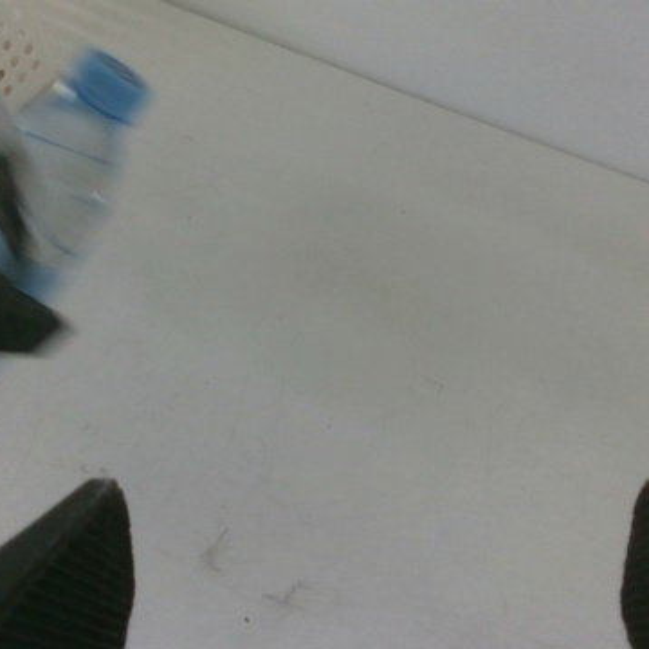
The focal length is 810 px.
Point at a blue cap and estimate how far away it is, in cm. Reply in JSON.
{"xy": [110, 89], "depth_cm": 31.4}
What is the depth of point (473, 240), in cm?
57.5
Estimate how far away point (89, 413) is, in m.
0.501
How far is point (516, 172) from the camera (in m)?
0.604
